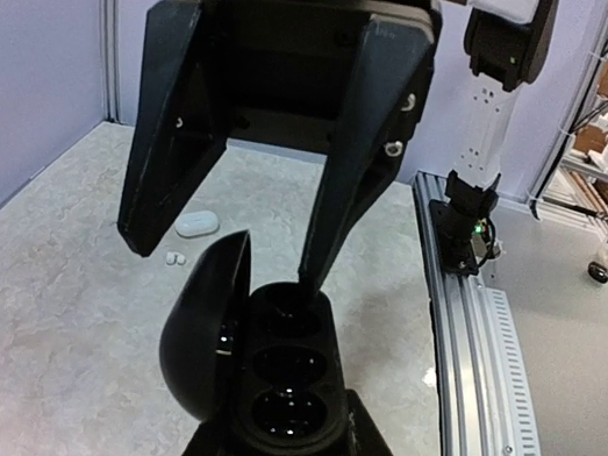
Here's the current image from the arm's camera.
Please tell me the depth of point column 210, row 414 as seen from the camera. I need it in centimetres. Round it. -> 7 centimetres.
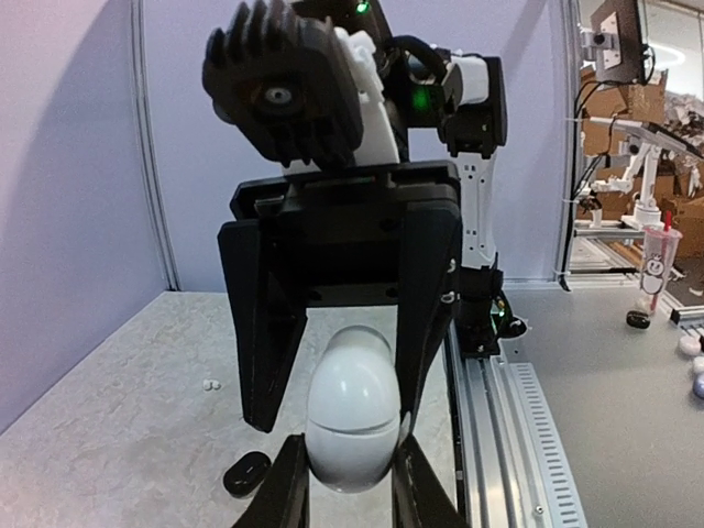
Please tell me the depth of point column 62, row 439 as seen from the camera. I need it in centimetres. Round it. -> 41 centimetres.
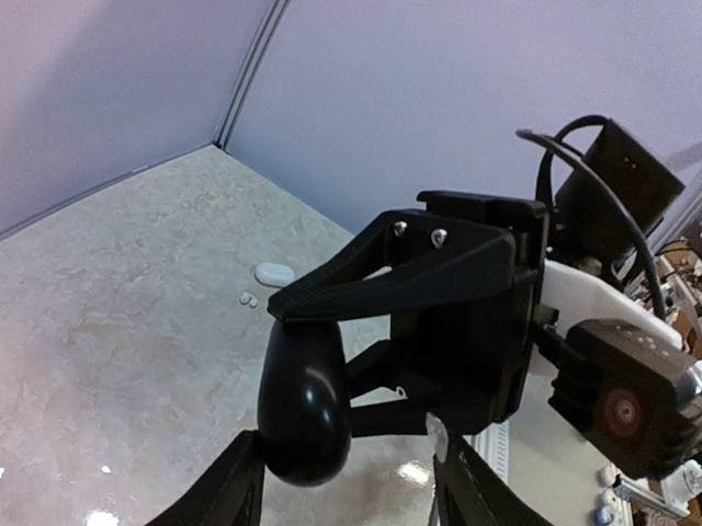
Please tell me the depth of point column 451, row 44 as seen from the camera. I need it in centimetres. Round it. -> 65 centimetres.
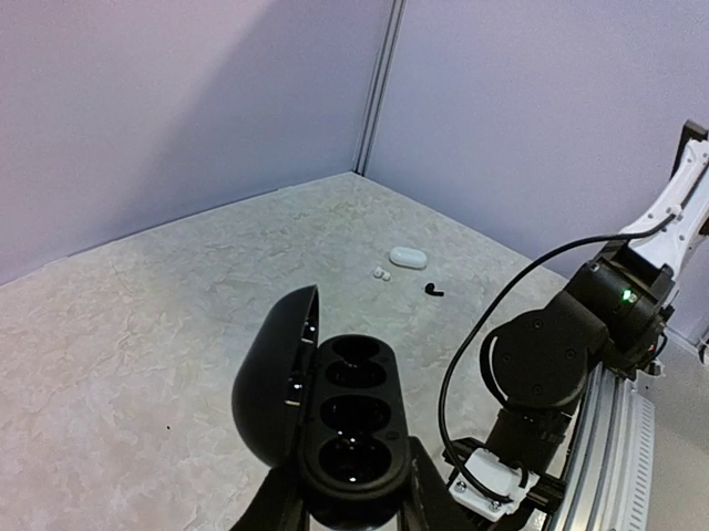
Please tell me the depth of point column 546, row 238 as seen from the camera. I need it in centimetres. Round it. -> 80 centimetres.
